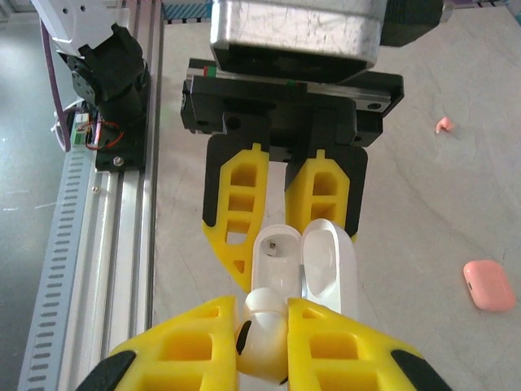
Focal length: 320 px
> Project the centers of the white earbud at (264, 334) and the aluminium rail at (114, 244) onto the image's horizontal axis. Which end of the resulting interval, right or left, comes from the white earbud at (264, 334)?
right
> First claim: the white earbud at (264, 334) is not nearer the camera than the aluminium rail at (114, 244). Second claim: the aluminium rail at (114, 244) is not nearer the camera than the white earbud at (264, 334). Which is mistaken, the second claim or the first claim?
the first claim
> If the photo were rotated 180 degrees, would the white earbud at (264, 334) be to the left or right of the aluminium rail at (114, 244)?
left
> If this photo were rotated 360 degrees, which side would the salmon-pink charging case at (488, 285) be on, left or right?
right
